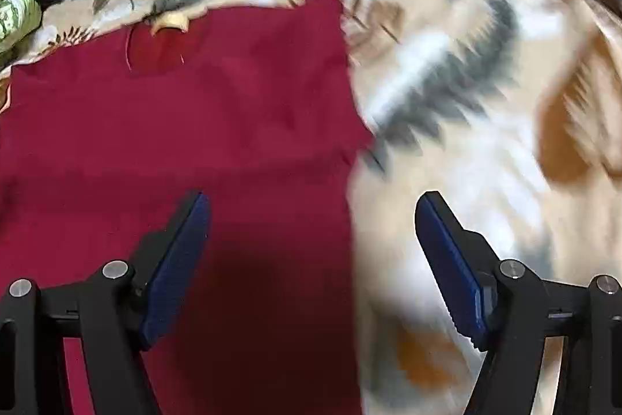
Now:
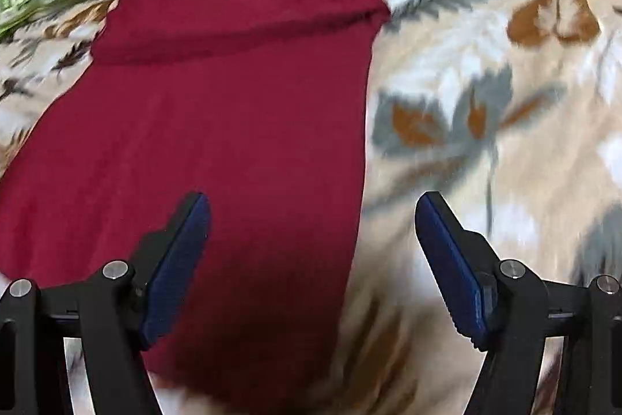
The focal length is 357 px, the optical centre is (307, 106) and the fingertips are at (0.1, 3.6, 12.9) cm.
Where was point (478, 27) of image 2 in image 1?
[499, 152]
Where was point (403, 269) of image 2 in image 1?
out of view
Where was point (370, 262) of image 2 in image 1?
out of view
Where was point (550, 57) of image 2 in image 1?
[599, 210]
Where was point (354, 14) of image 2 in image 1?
[322, 158]
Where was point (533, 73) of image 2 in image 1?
[579, 241]
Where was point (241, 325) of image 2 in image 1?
out of view
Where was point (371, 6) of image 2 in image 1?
[346, 145]
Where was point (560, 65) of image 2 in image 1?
[614, 226]
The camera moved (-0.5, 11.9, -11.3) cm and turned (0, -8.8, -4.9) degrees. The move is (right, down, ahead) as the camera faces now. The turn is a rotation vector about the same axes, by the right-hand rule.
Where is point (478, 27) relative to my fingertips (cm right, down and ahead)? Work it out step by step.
Same point in image 1: (499, 152)
Lens distortion: too large to triangulate
Depth by eye ≈ 30.5 cm
Right of the camera ≈ 16.3 cm
Down from the camera ≈ -7.5 cm
From the fingertips = (right, down, depth) − fingertips = (16.3, -7.5, 30.5) − (0.1, 3.6, 12.9) = (16.2, -11.1, 17.6) cm
Between the fingers? no
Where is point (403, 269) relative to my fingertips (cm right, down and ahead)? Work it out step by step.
Same point in image 1: out of view, so can't triangulate
Depth by eye ≈ 15.8 cm
Right of the camera ≈ 4.7 cm
Down from the camera ≈ 8.0 cm
From the fingertips = (right, down, depth) − fingertips = (4.7, 8.0, 15.8) − (0.1, 3.6, 12.9) = (4.6, 4.4, 2.9) cm
Between the fingers? no
